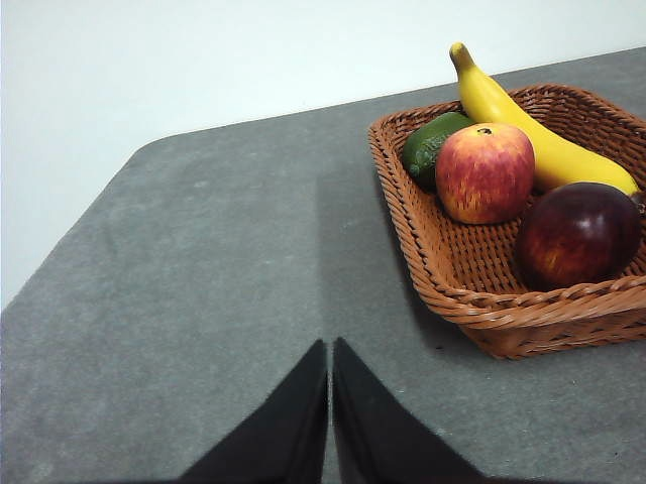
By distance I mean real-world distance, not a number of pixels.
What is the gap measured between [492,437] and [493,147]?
18.5 cm

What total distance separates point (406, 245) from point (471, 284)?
0.213 feet

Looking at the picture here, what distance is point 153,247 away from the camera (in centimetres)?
42.5

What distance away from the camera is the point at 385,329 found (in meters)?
0.289

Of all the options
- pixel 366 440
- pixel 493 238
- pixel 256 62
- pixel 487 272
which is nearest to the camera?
pixel 366 440

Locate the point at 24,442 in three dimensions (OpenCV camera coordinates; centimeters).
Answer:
(-17.5, 11.5, 26.2)

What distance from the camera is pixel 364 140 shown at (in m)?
0.564

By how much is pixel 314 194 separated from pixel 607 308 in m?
0.307

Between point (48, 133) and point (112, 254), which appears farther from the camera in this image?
point (48, 133)

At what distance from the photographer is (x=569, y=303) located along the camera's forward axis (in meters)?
0.202

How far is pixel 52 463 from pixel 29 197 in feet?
2.082

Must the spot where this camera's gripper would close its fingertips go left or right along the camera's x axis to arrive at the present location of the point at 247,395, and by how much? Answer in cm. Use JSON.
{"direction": "left", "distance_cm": 4.9}

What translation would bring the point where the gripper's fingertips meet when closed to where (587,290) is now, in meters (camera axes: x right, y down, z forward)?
(0.111, -0.009, 0.078)

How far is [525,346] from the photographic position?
0.234 metres

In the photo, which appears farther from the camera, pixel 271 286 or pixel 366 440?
pixel 271 286

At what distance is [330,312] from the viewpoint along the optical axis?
1.020 feet

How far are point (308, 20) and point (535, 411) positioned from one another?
58.2 centimetres

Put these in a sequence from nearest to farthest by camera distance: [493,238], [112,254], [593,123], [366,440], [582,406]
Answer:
[366,440] < [582,406] < [493,238] < [593,123] < [112,254]

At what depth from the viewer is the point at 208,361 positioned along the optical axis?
0.291 meters

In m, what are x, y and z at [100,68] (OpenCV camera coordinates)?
(-0.326, -0.248, 0.653)

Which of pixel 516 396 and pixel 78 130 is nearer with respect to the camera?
pixel 516 396

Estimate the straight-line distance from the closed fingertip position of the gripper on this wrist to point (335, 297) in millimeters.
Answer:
199

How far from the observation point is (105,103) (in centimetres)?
67.9

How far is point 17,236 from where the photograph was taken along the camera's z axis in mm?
781

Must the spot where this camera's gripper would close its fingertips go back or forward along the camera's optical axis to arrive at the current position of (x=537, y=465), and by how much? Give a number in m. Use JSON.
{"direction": "forward", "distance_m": 0.081}

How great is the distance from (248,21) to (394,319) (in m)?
0.512

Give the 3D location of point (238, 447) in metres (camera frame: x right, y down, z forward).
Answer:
(-0.015, 0.033, 0.075)
